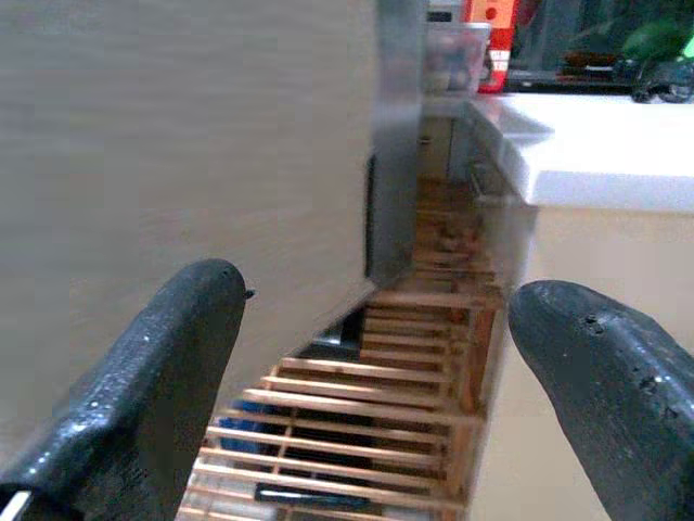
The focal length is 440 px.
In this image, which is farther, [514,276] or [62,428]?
[514,276]

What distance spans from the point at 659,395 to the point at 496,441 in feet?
1.789

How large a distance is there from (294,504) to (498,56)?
3.050ft

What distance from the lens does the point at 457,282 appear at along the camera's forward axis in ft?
1.685

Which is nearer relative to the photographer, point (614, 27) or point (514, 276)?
point (514, 276)

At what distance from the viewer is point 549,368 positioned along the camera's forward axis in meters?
0.088

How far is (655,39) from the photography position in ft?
2.789

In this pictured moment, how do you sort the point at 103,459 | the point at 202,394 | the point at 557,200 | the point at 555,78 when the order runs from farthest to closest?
the point at 555,78 > the point at 557,200 > the point at 202,394 > the point at 103,459

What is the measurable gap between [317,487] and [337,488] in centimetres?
4.1

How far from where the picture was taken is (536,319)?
9.2 cm

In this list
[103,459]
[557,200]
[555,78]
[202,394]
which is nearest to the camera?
[103,459]

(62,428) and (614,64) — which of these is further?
(614,64)

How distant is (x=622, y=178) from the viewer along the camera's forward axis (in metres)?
0.358

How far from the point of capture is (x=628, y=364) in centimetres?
6.5

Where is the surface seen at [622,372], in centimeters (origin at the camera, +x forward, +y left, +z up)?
(6.6, -4.2, -1.8)

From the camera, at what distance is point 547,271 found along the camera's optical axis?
0.408 m

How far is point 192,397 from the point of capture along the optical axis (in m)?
0.075

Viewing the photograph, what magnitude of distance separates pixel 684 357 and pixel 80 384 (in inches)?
3.40

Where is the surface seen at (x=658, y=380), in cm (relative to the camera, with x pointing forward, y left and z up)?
(6.1, -4.4, -1.8)

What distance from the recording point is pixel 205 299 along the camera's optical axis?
0.081 m

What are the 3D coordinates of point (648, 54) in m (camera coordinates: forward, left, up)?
(0.858, -0.599, 0.393)

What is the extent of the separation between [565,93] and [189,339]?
0.982 metres

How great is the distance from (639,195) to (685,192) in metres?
0.034
